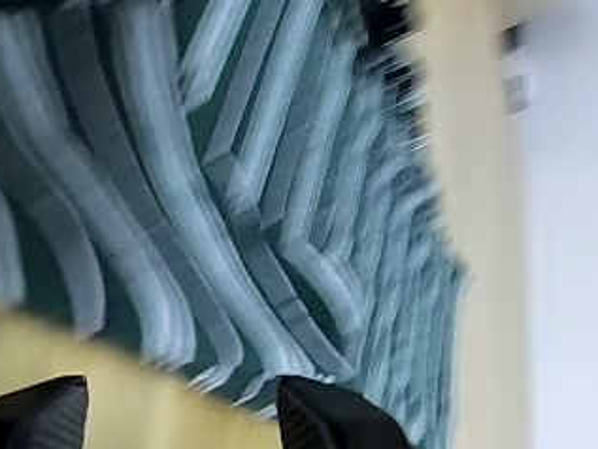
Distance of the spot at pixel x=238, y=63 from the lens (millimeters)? That's 225 mm.
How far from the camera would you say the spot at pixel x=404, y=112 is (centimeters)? Roughly 41.6 cm.
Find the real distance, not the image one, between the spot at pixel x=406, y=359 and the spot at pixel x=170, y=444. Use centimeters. It comes to 22.4 cm.
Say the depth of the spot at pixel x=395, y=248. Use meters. The camera is 0.365 m from the spot at pixel x=395, y=248.
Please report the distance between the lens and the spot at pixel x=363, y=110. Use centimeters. Close to 34.7 cm.
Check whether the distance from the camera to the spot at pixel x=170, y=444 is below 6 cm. no
